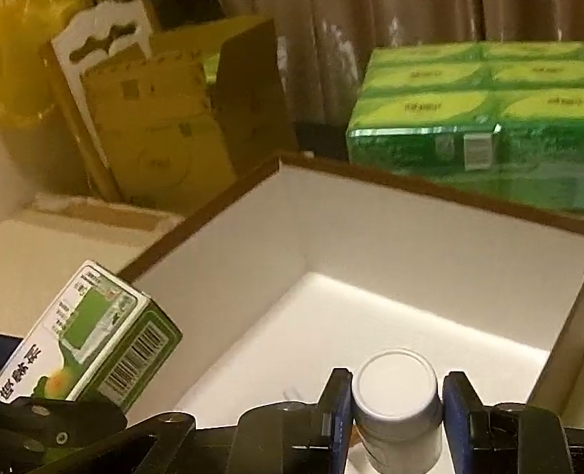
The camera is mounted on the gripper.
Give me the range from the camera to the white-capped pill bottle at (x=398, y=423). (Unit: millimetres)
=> 118 millimetres
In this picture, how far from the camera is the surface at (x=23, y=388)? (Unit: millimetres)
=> 208 millimetres
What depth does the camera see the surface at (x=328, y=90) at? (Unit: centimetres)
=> 172.7 centimetres
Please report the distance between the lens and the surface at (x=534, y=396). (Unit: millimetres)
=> 182 millimetres
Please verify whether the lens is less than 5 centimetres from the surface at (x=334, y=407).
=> no
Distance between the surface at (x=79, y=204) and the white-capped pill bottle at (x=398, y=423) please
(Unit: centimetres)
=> 138.7 centimetres
